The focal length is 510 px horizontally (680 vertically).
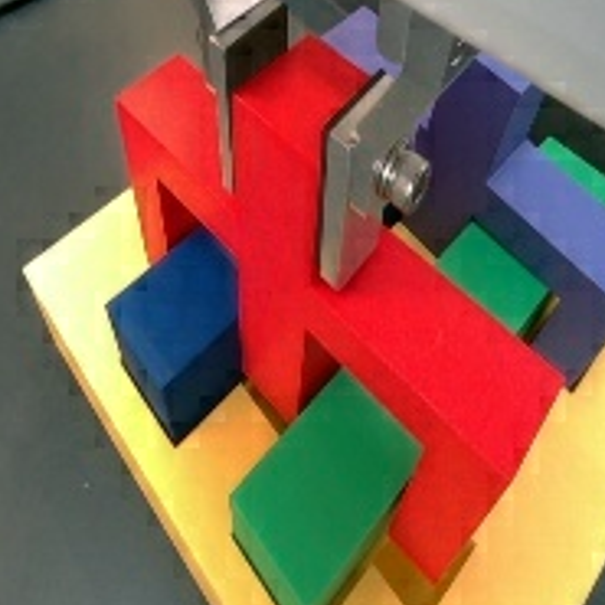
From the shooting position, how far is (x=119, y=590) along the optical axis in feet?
0.72

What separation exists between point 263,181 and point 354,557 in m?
0.09

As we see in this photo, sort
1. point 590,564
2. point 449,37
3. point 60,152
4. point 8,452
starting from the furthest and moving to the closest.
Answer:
point 60,152 > point 8,452 > point 590,564 > point 449,37

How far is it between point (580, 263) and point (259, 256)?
12.3cm

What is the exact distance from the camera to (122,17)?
394 millimetres

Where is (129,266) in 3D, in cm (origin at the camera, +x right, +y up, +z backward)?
(-7.9, 1.2, -22.9)

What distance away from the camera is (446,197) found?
0.23m

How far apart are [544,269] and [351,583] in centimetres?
11.8

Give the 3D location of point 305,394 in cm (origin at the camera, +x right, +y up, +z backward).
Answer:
(0.1, -2.5, -18.9)

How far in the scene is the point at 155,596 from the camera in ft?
0.72

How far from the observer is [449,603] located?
180 mm

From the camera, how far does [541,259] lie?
20.7 centimetres

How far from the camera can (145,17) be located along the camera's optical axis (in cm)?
39.6

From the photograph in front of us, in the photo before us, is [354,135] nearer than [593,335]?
Yes

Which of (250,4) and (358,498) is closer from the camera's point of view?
(250,4)

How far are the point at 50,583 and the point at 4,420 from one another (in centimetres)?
7.0

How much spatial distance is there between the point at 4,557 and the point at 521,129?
262 mm

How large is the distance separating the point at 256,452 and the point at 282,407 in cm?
1.7

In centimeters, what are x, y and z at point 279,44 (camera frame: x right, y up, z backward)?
(-0.6, 5.3, -13.9)

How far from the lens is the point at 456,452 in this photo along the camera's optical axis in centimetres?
13.2

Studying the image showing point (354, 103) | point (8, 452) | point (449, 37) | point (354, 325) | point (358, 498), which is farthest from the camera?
point (8, 452)

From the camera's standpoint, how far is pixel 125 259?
231 mm
